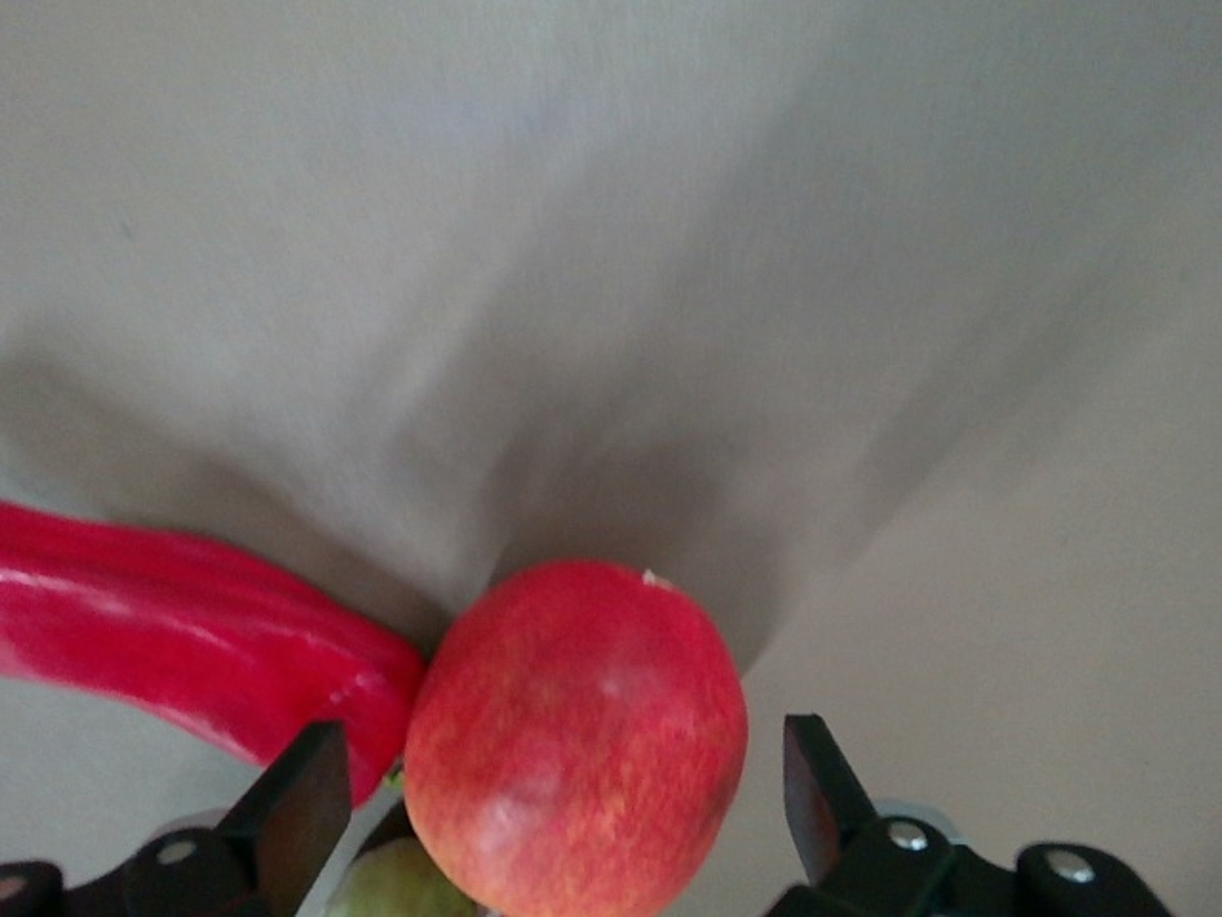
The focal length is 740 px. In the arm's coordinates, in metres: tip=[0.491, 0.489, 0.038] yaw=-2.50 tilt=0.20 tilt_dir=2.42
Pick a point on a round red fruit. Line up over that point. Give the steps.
Round red fruit: at (573, 736)
Where the gripper would land: (566, 730)
Error right in the picture ≈ 0.002 m
Error up in the picture ≈ 0.019 m
Picture right, in the arm's axes = (cos(yaw), sin(yaw)) = (cos(-2.50), sin(-2.50)) = (-0.801, -0.598)
Picture up, in the arm's axes = (-sin(yaw), cos(yaw)) = (0.598, -0.801)
Move = error right × picture right + error up × picture up = 0.002 × (-0.801, -0.598) + 0.019 × (0.598, -0.801) = (0.010, -0.016) m
New position = tip + move = (0.491, 0.489) + (0.010, -0.016) = (0.501, 0.473) m
Length of the move = √(0.010² + (-0.016)²) = 0.019 m
Lined up before moving (within 0.02 m)? 0.019 < 0.02, so yes
